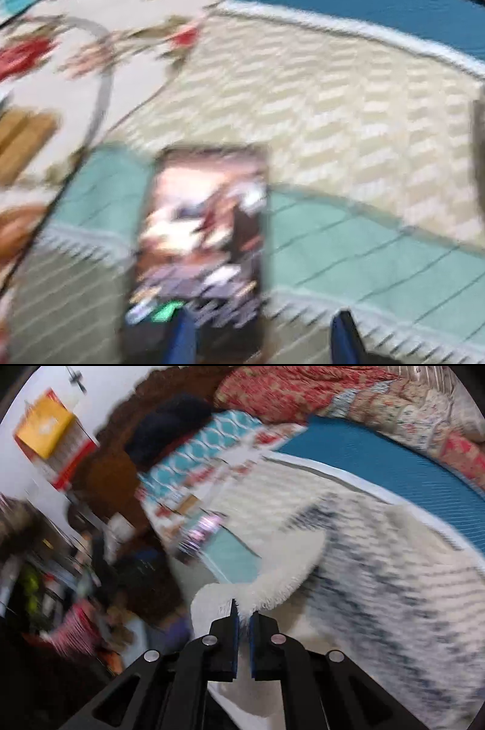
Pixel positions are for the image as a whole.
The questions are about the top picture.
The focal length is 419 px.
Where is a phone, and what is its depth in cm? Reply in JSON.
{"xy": [204, 257], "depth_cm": 24.2}
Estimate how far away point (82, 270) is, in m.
0.235
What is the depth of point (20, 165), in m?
0.294
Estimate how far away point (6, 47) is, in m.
0.427
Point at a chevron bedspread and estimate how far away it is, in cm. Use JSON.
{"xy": [356, 122], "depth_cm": 34.1}
